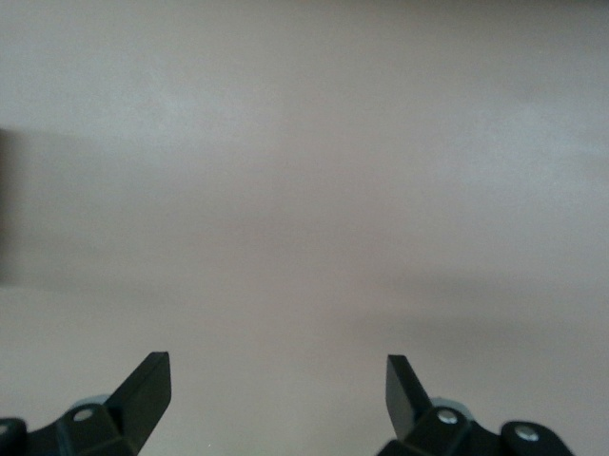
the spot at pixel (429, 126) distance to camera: 536 millimetres
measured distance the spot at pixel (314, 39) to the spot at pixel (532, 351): 579 millimetres
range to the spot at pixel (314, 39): 526 millimetres
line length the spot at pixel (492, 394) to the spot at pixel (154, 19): 772 millimetres
